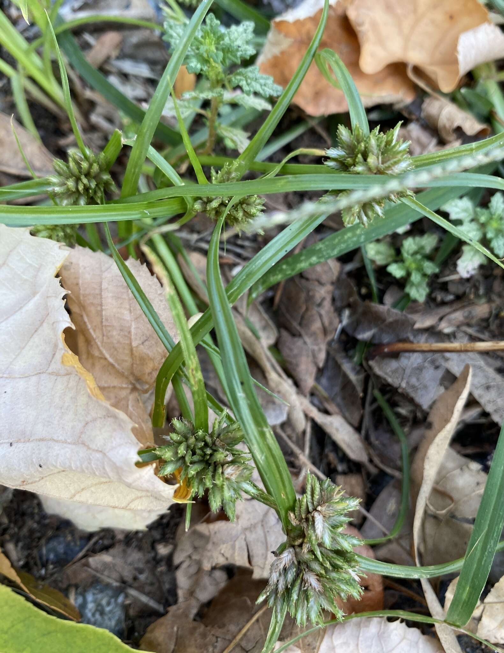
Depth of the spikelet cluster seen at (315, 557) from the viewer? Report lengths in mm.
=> Close to 98mm.
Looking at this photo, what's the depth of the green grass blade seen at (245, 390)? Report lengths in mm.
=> Somewhere near 94mm.
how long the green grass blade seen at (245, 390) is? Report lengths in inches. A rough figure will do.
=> Around 2in, longest side.
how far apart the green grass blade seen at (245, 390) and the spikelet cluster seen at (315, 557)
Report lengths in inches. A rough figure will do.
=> About 1in, straight-line.
